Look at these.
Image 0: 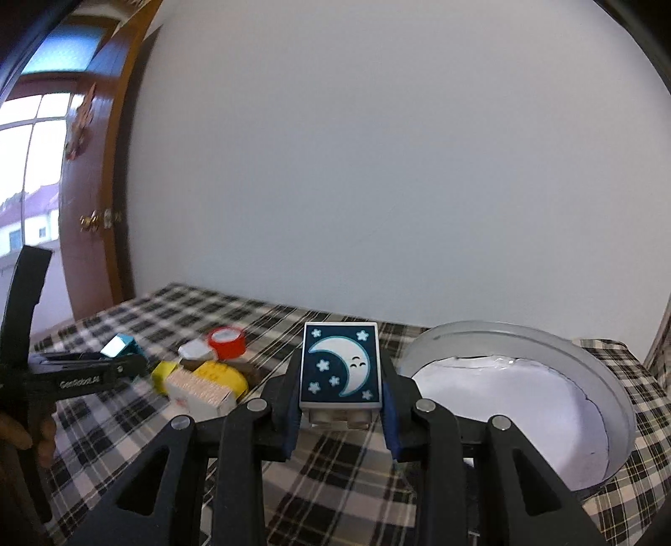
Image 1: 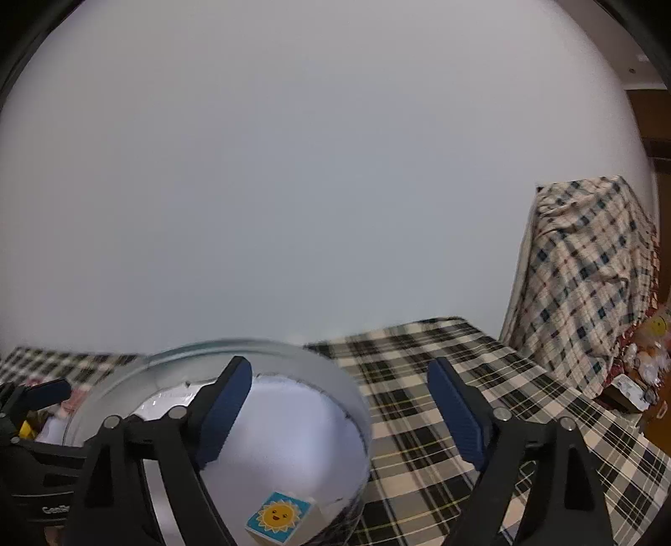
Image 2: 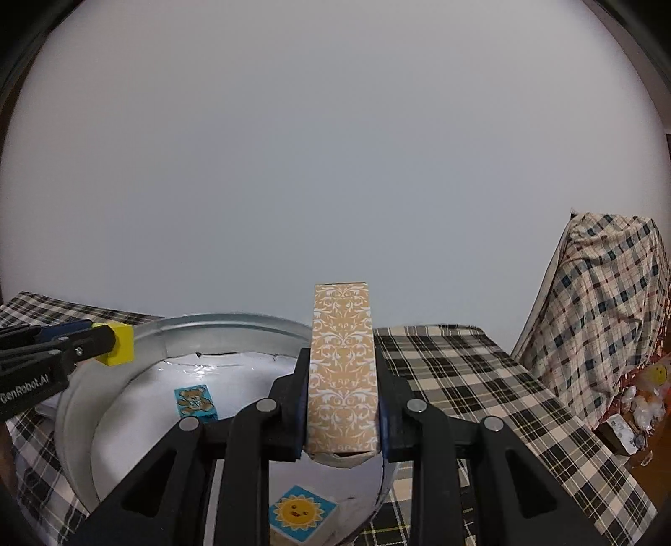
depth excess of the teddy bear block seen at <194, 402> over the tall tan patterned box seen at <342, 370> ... 0.075 meters.
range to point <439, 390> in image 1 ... 0.094 meters.
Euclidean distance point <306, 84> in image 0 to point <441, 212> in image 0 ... 0.331 meters.
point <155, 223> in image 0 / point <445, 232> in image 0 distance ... 0.737 meters.
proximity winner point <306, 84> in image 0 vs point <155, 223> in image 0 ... Point <306, 84> in image 0.
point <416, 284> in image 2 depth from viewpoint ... 0.407 meters.
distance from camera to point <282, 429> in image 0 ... 0.072 meters.
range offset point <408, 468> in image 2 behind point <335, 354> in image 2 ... 0.069 meters.
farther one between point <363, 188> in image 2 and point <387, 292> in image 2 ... Point <387, 292> in image 2.
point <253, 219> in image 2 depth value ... 0.340 meters.
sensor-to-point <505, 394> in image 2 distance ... 0.264 meters.
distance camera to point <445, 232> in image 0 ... 0.371 meters.
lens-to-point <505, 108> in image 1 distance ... 0.371 meters.
